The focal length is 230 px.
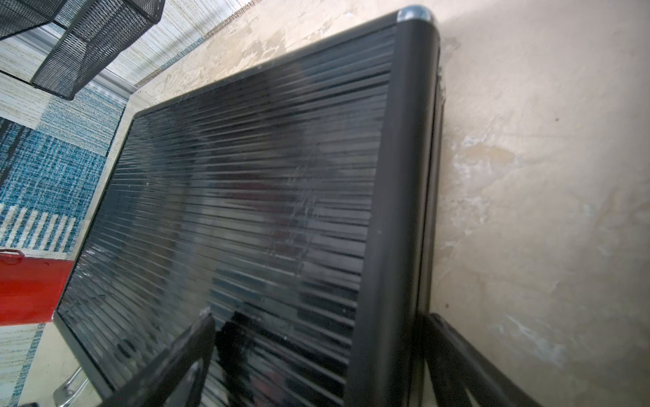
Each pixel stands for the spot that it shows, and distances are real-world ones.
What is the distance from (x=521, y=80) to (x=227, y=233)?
18.2cm

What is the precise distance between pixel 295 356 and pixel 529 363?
0.321ft

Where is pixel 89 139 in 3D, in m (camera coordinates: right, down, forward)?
(-0.527, -0.131, 0.517)

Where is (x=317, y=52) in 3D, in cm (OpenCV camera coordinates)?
(-0.2, -8.2, 13.5)

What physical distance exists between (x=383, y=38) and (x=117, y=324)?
237mm

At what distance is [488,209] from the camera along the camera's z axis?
0.387ft

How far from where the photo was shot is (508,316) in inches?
4.03

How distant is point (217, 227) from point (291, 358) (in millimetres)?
80

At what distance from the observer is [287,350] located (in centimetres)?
9.3

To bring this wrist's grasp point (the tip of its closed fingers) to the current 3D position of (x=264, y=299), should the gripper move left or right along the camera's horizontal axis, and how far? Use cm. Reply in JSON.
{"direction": "left", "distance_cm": 2.7}

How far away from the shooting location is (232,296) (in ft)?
0.378

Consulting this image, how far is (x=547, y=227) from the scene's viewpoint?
4.09 inches

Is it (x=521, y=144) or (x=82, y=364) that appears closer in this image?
(x=521, y=144)

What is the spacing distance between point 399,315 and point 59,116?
0.736 meters

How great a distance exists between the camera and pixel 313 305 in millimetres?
93

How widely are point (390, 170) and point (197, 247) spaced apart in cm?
12.1

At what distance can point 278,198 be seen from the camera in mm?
118

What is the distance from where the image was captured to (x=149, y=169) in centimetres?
21.1

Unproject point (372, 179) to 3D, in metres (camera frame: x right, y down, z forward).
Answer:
(0.021, -0.008, 0.094)

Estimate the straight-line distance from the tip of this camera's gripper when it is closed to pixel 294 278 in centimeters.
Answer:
2.4

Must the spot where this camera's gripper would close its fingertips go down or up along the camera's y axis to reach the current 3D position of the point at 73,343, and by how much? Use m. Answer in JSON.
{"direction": "down", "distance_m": 0.054}

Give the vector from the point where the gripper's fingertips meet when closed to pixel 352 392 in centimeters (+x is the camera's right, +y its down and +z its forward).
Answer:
(1.0, 0.8, -2.0)

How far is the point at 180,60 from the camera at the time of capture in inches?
16.46

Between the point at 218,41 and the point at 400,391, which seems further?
the point at 218,41

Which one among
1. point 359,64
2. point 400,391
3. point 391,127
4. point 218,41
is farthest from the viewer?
point 218,41

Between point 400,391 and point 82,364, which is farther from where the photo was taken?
point 82,364

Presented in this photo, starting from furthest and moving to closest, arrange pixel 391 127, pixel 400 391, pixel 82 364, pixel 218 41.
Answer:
1. pixel 218 41
2. pixel 82 364
3. pixel 391 127
4. pixel 400 391
